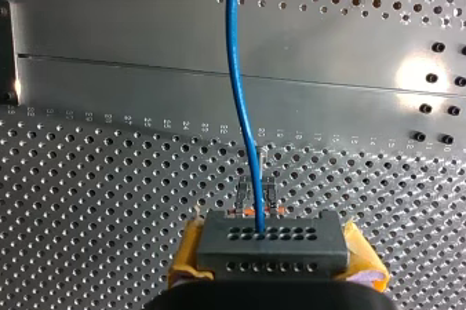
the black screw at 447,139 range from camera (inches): 17.2
